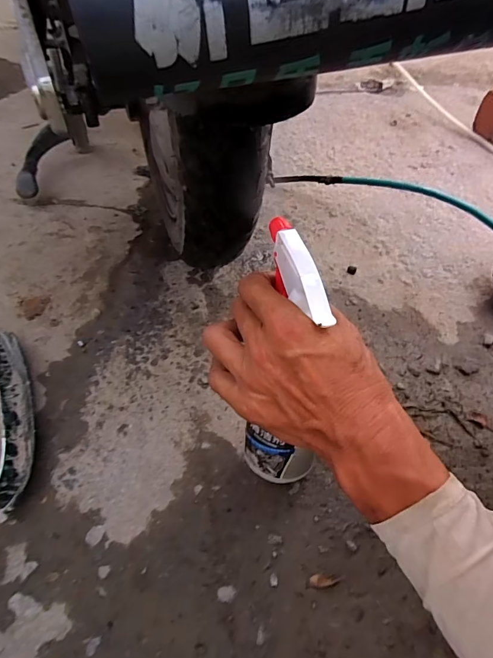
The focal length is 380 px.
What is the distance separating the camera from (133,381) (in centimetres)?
43.0

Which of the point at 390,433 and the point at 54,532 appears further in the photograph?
the point at 54,532

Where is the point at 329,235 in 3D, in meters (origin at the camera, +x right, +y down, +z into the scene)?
(0.138, -0.156, 0.655)

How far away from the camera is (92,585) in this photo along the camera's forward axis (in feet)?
0.986

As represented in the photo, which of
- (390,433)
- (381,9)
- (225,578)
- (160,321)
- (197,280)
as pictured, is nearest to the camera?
(381,9)

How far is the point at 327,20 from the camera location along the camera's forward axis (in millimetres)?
175

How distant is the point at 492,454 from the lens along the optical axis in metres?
0.423

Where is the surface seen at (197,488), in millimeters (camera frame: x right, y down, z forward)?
(-48, 154, 361)

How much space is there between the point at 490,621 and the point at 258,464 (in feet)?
0.662

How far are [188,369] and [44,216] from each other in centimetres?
39.5

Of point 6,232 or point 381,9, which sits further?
point 6,232

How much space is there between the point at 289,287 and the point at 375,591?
0.917 ft

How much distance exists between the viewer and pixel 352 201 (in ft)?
2.356

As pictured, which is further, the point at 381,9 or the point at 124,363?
the point at 124,363

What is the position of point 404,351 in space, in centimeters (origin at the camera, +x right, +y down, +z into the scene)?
(20.6, 3.0, 50.5)

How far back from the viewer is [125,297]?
52.2 cm

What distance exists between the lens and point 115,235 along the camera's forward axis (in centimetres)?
61.6

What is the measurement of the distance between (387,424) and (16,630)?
12.30 inches

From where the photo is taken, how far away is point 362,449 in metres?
0.229

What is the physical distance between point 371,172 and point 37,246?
0.652 meters

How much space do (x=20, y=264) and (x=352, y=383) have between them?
511 millimetres

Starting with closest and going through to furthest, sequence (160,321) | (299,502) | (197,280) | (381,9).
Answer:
(381,9) → (299,502) → (160,321) → (197,280)

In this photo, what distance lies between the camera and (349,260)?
2.014 ft
